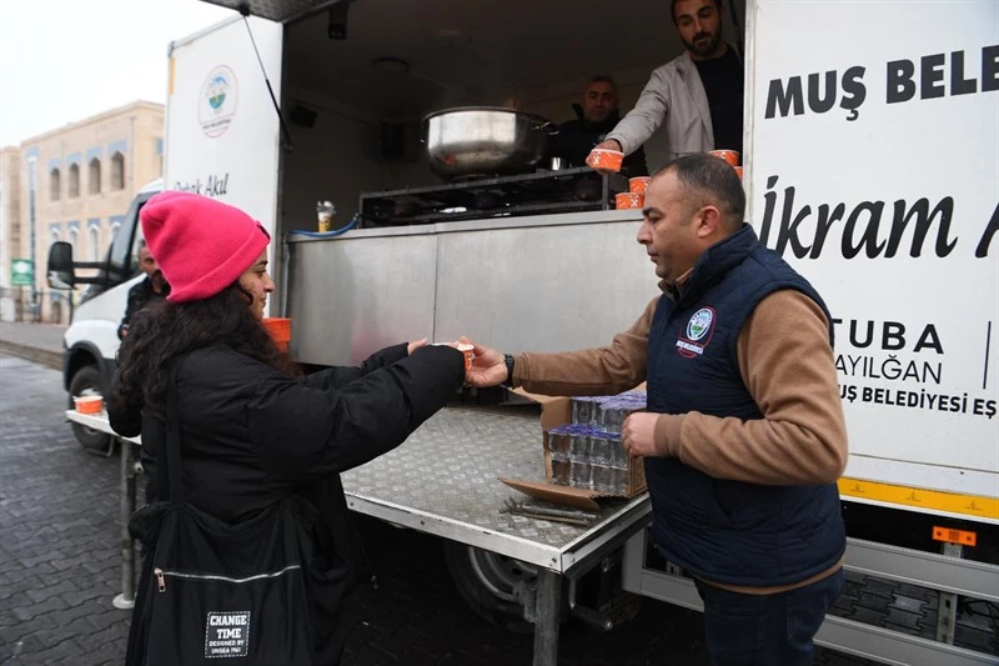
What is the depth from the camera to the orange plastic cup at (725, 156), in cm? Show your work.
Edge pixels: (713, 150), (739, 165)
Physical span across the line of sight ~ 13.1 cm
Apparent span = sqrt((739 - 713)**2 + (165 - 150)**2) = 30 px
Focal length ~ 630 px
Depth = focal length * physical span / apparent span = 630 * 13.1 / 30 = 275.1 cm
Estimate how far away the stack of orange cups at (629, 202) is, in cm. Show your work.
Edge pixels: (615, 201), (643, 201)
Physical span across the line of sight ~ 13.6 cm
Apparent span = 643 - 615 = 28 px
Depth = focal length * physical span / apparent span = 630 * 13.6 / 28 = 306.0 cm
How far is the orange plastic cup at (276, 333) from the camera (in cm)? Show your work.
Edge pixels: (282, 317), (282, 351)
Physical span across the line of sight ~ 21.6 cm
Apparent span = 351 - 317 = 34 px
Depth = focal length * physical span / apparent span = 630 * 21.6 / 34 = 400.2 cm
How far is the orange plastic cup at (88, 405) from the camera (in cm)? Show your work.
Edge pixels: (74, 405), (103, 405)
Physical span across the line of sight ~ 16.8 cm
Apparent span = 103 - 74 = 29 px
Depth = focal length * physical span / apparent span = 630 * 16.8 / 29 = 365.0 cm
